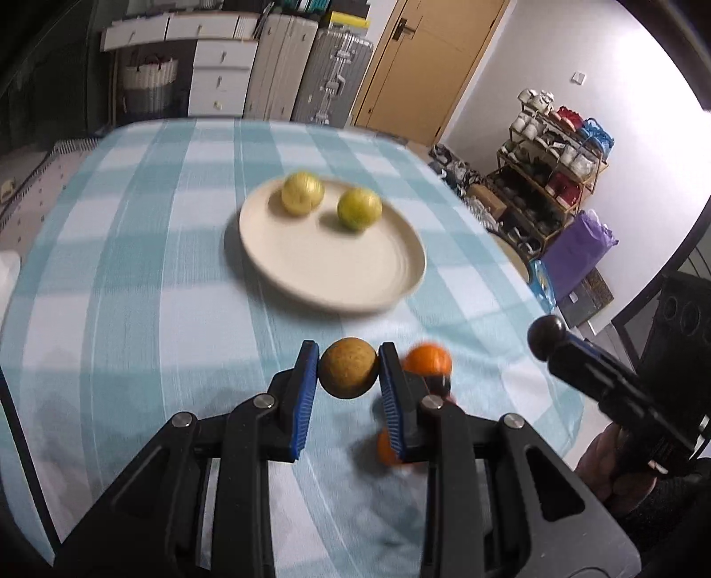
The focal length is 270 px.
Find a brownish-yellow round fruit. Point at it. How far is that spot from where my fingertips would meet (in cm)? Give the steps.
Where the fingertips would meet: at (347, 350), depth ~ 13.1 cm
Brownish-yellow round fruit: at (349, 369), depth ~ 11.0 cm
Ahead = object depth - fingertip depth = 11.0 - 13.1 = -2.1 cm
Right of the fingertips ~ 0.0 cm
Down from the fingertips ~ 0.3 cm
Total distance = sqrt(ahead**2 + right**2 + down**2) = sqrt((-2.1)**2 + 0.0**2 + 0.3**2) = 2.1 cm
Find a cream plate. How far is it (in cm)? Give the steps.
Location: (330, 266)
Edge pixels: (243, 202), (416, 286)
Apparent size = sqrt((416 - 243)**2 + (286 - 202)**2) = 192 px
Actual size ~ 19.4 cm
Distance from the camera = focal length * actual size / apparent size = 270 * 19.4 / 192 = 27.3 cm
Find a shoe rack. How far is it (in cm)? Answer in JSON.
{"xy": [551, 177], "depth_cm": 124.2}
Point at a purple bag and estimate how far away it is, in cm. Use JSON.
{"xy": [578, 248], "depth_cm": 109.7}
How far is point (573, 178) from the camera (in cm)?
110.6
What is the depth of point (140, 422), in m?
0.125
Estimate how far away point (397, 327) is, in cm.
25.4
